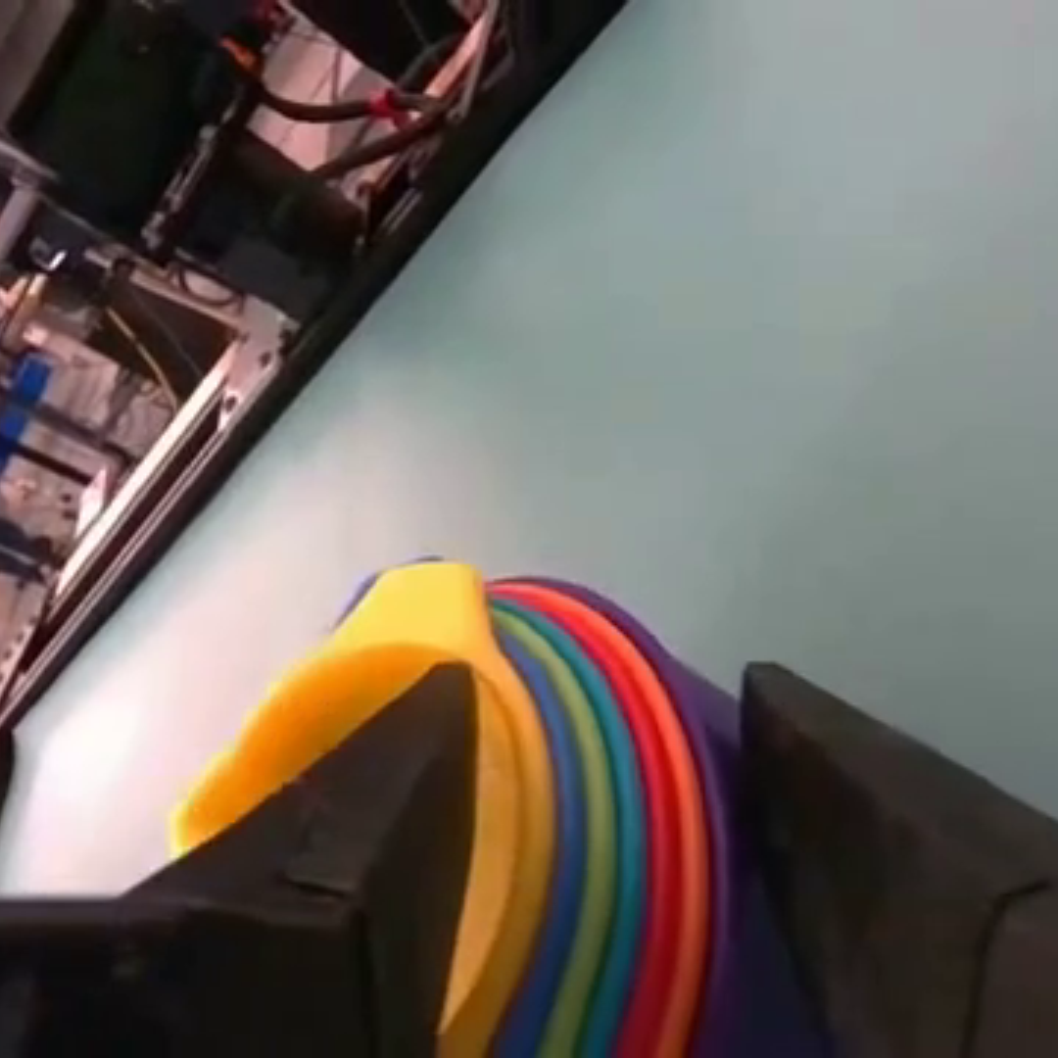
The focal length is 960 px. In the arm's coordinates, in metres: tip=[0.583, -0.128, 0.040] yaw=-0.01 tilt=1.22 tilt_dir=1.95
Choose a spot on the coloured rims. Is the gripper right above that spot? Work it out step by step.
Coloured rims: at (589, 809)
Going straight down, the gripper lands at: (613, 703)
Error right in the picture ~ 0.002 m
Error up in the picture ~ -0.016 m
Picture right, in the arm's axes = (cos(yaw), sin(yaw)) = (cos(-0.01), sin(-0.01)) = (1.000, -0.010)
Picture up, in the arm's axes = (-sin(yaw), cos(yaw)) = (0.010, 1.000)
Move = error right * picture right + error up * picture up = 0.002 * (1.000, -0.010) + (-0.016) * (0.010, 1.000) = (0.002, -0.016) m
New position = tip + move = (0.583, -0.128) + (0.002, -0.016) = (0.585, -0.144) m
Length of the move = sqrt(0.002**2 + (-0.016)**2) = 0.016 m
Lined up (within 0.02 m)? 0.016 < 0.02, so yes
